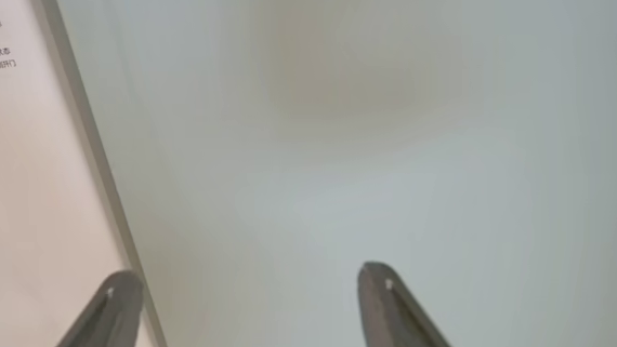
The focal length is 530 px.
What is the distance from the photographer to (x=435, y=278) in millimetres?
368

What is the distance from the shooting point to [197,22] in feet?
0.90

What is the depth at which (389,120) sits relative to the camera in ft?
1.01

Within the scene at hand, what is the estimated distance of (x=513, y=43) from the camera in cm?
29.3

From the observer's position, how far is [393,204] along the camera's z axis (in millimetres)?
337

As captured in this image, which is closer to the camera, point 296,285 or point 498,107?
point 498,107

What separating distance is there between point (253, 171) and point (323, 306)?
0.12 metres

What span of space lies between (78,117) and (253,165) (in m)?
0.10

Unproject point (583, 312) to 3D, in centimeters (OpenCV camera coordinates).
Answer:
(19.7, 10.1, 39.4)

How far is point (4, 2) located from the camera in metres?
0.26

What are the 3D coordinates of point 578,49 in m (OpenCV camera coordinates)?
(0.140, -0.065, 0.297)

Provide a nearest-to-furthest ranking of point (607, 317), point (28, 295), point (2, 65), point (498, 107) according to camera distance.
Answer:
point (2, 65), point (498, 107), point (28, 295), point (607, 317)

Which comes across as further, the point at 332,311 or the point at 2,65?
the point at 332,311

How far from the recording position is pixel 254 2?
27.0 cm

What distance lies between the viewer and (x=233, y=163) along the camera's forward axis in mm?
315

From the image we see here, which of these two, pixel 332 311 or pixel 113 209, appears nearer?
pixel 113 209

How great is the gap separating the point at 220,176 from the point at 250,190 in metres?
0.02

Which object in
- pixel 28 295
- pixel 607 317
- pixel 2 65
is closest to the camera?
pixel 2 65

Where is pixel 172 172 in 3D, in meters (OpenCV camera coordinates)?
(-0.082, -0.001, 0.314)

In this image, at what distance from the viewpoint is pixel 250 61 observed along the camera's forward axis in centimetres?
28.5

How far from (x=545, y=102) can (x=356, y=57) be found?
0.11 m

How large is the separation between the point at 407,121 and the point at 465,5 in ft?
0.22

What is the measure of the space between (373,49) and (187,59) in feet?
0.32
